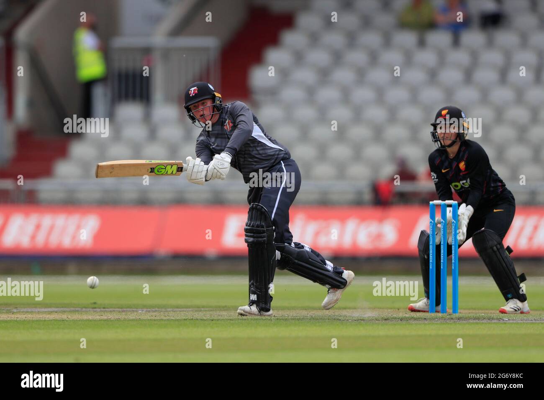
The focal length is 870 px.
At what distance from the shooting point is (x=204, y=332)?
7.36 metres

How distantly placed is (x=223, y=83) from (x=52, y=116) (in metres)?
4.87

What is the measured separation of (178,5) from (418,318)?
15656 mm

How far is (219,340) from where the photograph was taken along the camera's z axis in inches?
273

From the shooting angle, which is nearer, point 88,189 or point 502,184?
point 502,184

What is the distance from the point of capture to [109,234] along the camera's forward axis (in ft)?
54.7

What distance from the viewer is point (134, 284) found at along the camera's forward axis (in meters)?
14.2

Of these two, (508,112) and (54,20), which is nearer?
(508,112)

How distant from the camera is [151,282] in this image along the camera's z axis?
14461 mm

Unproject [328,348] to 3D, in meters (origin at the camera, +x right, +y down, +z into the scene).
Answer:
(0.44, 1.15, 6.74)

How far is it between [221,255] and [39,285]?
167 inches

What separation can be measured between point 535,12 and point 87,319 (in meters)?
17.5

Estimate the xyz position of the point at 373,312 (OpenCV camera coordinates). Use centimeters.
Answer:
(107, 119, 918)

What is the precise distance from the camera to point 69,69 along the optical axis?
24000mm

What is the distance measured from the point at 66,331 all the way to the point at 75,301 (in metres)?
3.25

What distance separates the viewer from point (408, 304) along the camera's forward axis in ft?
34.0

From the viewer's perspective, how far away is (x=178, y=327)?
7.72 m

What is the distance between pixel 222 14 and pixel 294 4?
236cm

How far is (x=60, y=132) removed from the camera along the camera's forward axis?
78.0ft

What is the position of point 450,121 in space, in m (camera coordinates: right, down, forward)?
(1.77, -0.78, 8.62)
